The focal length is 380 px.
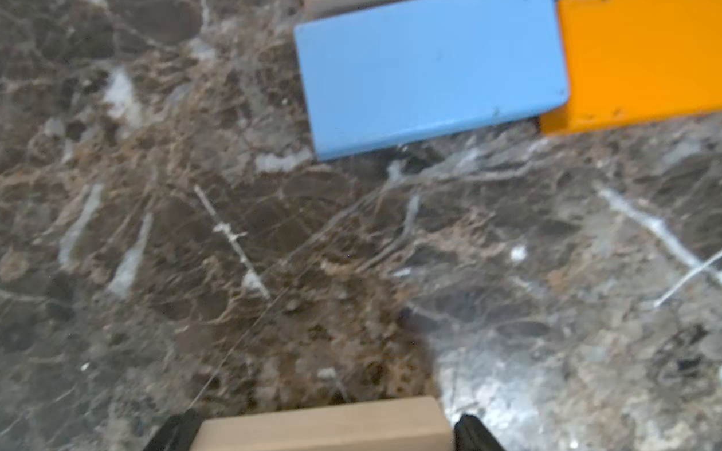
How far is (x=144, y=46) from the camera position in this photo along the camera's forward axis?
0.320ft

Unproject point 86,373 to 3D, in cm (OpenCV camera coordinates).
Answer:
(-7.7, 3.9, 10.0)

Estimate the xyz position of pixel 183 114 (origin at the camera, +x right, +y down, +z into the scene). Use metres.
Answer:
(-0.049, -0.028, 0.100)

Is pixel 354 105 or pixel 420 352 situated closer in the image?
pixel 354 105

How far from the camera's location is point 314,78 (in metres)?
0.088

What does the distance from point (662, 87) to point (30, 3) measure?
6.38 inches

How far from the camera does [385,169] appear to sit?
10.6 cm

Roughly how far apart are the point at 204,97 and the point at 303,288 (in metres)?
0.056

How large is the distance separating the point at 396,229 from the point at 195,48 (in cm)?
7.2

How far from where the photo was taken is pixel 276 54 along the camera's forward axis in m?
0.101

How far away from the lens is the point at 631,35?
0.317 ft

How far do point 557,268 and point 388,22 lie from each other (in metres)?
0.076

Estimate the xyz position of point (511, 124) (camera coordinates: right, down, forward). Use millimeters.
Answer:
(40, -26, 109)

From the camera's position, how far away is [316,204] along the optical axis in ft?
0.343

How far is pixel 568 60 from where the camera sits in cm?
9.5

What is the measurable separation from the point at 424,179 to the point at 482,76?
1.09 inches

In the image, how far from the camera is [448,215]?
0.109 metres

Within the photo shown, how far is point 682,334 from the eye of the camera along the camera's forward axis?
0.117 m

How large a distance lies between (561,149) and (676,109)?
0.024 m
